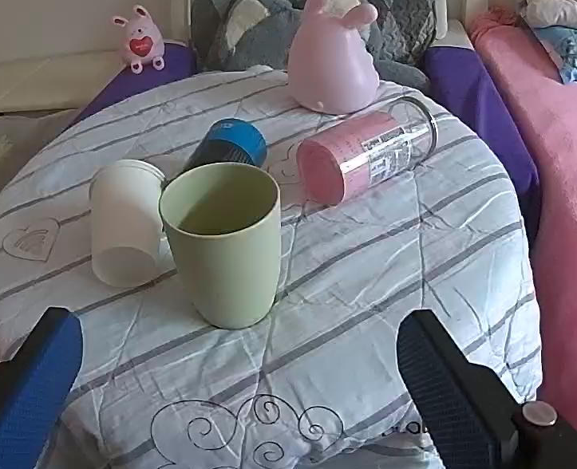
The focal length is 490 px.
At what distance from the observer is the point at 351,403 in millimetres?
306

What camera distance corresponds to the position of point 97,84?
1346 millimetres

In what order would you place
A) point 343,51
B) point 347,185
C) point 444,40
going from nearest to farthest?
point 347,185, point 343,51, point 444,40

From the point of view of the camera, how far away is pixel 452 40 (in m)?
1.155

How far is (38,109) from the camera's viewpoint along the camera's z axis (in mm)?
1299

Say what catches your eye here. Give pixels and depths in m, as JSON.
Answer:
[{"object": "pale striped quilt", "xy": [327, 305], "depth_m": 0.361}]

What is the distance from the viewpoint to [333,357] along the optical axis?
32.7cm

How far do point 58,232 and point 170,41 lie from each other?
39.06 inches

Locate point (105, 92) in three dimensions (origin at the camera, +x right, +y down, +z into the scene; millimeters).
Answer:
(-419, -323, 1045)

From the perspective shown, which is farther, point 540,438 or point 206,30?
point 206,30

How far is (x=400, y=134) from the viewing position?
1.465ft

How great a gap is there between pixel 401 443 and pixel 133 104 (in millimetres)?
559

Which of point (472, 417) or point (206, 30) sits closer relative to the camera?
point (472, 417)

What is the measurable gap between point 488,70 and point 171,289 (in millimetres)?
1011

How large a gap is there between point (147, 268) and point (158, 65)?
896 millimetres

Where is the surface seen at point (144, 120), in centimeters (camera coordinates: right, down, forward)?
(-18.8, -14.8, 61.6)

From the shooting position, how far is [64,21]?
150.9 centimetres

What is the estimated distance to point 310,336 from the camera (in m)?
0.340
